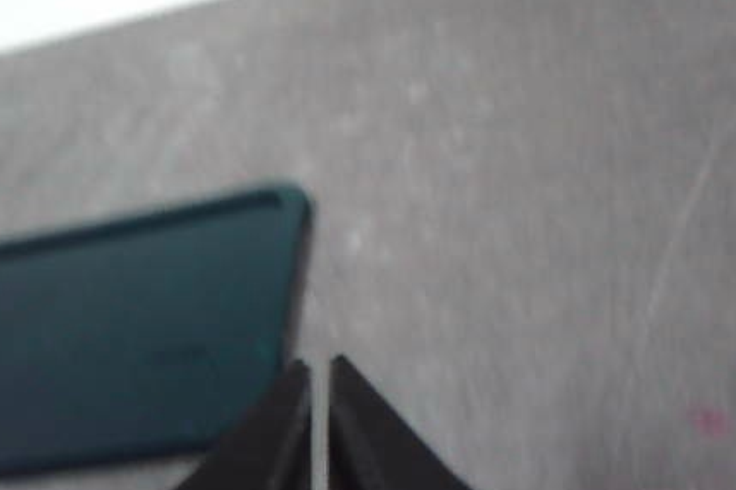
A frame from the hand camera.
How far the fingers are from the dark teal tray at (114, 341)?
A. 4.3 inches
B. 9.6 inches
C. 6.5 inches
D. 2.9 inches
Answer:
B.
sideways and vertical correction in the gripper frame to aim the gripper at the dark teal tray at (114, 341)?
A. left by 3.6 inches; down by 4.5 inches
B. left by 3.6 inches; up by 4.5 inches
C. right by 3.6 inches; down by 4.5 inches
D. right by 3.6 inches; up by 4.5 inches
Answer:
A.
